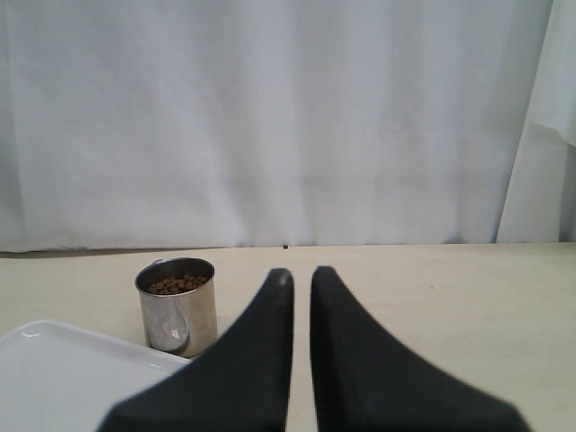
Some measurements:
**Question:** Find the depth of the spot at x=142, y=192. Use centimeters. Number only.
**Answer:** 69.6

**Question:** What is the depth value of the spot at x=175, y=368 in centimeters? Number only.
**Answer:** 44.2

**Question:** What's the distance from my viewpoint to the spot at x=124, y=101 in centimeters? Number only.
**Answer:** 65.3

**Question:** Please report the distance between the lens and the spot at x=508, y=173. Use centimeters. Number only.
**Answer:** 70.1

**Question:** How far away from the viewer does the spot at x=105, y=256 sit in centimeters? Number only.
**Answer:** 70.2

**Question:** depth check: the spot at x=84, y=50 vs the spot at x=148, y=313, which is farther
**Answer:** spot at x=84, y=50

